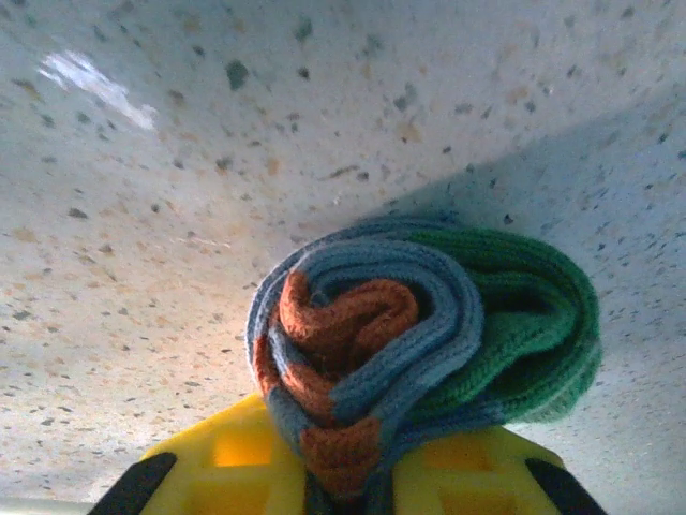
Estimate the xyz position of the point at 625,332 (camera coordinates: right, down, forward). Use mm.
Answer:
(95, 25, 139)

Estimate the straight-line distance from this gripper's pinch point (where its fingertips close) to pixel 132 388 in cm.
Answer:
6.8

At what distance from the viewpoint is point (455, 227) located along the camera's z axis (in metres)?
0.087

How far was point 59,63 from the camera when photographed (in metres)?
0.058

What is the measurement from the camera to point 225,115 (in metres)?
0.067

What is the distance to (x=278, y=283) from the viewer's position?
8.6 centimetres

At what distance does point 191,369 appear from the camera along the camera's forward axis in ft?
0.384

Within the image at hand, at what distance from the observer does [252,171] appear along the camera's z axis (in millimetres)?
75

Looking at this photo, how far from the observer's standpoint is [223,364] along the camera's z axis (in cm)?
11.7

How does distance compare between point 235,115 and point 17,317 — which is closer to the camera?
point 235,115

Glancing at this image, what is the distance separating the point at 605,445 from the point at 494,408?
0.220m

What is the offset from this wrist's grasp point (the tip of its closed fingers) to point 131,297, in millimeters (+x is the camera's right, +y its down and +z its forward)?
(-49, -25, 0)

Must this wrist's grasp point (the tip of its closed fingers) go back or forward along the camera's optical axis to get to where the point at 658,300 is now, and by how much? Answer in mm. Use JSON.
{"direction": "forward", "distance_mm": 34}

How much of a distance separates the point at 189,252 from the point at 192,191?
0.016 m

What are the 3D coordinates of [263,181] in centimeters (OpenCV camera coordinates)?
(-1.5, -1.4, 7.7)

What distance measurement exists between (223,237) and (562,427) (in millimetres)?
193

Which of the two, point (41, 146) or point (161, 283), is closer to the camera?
point (41, 146)

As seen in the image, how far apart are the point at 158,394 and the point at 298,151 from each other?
0.091 m

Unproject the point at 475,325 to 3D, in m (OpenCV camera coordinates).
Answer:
(0.021, 0.011, 0.066)

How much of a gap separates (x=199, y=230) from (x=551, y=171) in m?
0.072

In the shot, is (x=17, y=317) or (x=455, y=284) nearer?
(x=455, y=284)

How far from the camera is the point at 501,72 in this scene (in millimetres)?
68

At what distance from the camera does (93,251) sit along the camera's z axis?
0.082 meters

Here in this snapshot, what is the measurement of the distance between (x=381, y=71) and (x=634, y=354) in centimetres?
14.8

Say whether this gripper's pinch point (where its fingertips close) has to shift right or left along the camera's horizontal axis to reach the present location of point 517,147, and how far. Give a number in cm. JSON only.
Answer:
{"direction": "right", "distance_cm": 3.2}
